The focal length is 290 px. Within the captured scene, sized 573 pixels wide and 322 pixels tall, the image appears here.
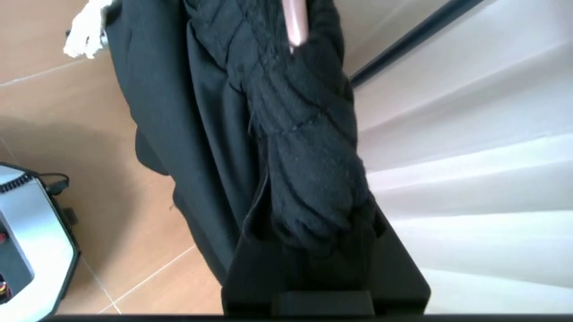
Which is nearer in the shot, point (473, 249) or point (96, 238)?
point (473, 249)

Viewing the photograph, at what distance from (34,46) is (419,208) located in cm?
144.1

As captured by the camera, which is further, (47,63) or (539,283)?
(47,63)

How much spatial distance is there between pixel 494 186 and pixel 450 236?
9.05 inches

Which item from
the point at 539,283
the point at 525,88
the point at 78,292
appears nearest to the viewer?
the point at 525,88

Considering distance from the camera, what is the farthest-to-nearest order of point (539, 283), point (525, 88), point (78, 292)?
point (78, 292)
point (539, 283)
point (525, 88)

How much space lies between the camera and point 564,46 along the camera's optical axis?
0.424 metres

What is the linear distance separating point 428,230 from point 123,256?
1017 millimetres

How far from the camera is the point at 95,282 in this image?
960 mm

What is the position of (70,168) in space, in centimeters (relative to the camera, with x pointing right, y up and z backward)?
(-75.6, -2.0, -100.7)

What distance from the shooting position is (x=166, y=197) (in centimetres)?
112.7

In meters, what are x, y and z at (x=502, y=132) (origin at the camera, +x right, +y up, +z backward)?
(0.412, 0.057, -0.536)

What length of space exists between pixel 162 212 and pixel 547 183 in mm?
1126

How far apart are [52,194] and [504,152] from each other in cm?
109.6

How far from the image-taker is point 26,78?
1.010 metres

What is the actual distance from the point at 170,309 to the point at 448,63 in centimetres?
115.6

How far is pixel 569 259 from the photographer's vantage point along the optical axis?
0.538 metres

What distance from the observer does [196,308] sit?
1.092 meters

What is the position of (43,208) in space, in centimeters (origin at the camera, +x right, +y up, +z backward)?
(-62.8, -12.0, -74.2)

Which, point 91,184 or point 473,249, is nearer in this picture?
point 473,249

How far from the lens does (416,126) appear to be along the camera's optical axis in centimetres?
71.8

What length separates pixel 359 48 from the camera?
0.746m

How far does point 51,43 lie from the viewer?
107.2cm
